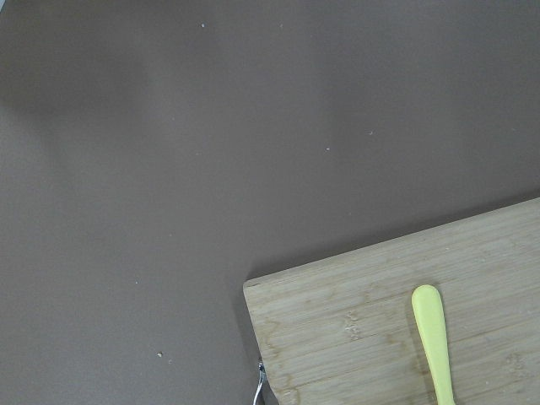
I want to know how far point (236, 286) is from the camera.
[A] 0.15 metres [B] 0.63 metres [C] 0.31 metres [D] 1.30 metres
C
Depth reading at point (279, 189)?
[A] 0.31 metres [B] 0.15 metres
A
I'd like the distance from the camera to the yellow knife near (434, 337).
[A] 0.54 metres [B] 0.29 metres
B
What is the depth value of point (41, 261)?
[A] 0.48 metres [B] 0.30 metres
B
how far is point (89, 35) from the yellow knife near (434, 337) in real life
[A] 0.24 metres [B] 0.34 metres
B
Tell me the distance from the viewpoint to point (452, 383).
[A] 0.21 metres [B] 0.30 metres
B
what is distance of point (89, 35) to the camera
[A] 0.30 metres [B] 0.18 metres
A
